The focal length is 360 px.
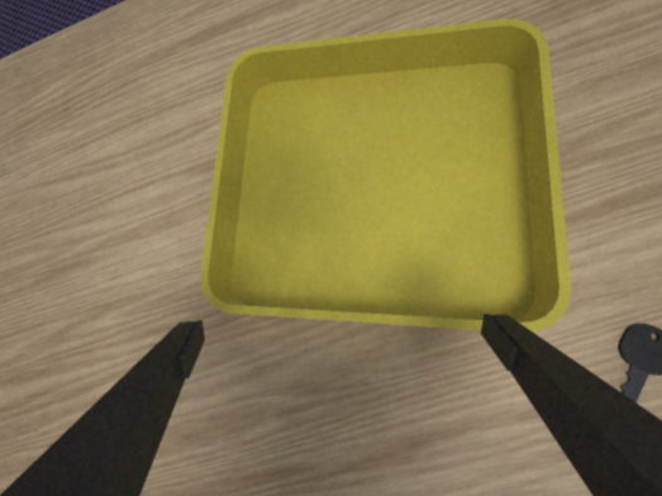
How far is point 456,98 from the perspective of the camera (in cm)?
24.9

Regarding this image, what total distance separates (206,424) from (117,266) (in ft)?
0.452

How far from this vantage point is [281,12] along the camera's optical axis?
0.293 metres

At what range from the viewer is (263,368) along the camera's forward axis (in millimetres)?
240

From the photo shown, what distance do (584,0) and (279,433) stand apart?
1.163 feet

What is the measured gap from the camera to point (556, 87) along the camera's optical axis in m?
0.242

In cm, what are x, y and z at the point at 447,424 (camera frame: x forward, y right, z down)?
(21.6, 6.6, 10.2)

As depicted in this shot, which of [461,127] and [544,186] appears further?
[461,127]

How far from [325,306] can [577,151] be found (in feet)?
0.614

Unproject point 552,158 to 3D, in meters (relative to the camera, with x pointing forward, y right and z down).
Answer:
(0.199, 0.118, -0.048)

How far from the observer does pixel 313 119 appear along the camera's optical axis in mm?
265

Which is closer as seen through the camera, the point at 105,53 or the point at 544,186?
the point at 544,186

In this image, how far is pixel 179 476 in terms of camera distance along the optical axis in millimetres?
236

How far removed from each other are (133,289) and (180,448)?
0.117 m

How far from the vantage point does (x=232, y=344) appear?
0.247 meters

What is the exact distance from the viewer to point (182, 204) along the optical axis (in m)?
0.274
